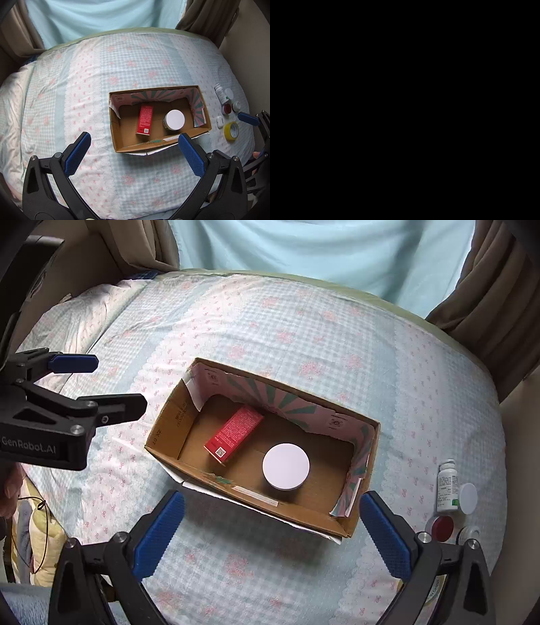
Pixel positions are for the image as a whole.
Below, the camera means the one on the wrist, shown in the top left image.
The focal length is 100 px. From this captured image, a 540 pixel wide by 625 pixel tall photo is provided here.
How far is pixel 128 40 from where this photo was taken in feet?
1.66

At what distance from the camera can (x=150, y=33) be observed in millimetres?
539

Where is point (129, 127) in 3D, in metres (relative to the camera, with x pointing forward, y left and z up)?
(0.357, 0.017, -0.083)

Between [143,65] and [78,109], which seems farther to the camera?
[143,65]

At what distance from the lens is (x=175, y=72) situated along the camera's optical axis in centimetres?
44.8

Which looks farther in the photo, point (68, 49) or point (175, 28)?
point (175, 28)

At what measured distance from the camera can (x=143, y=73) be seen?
1.433 feet

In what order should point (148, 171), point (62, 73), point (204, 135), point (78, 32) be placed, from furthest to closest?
point (78, 32), point (62, 73), point (204, 135), point (148, 171)

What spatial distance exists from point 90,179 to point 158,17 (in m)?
1.17

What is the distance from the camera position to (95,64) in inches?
17.74

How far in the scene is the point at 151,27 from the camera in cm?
58.1

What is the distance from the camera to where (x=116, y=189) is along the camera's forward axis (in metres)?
0.27

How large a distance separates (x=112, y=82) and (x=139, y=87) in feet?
0.37

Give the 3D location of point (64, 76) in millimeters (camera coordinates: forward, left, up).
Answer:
(425, 356, 139)

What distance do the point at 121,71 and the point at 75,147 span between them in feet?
1.33

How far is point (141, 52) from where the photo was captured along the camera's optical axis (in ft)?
1.58

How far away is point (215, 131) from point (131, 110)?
39.3 centimetres
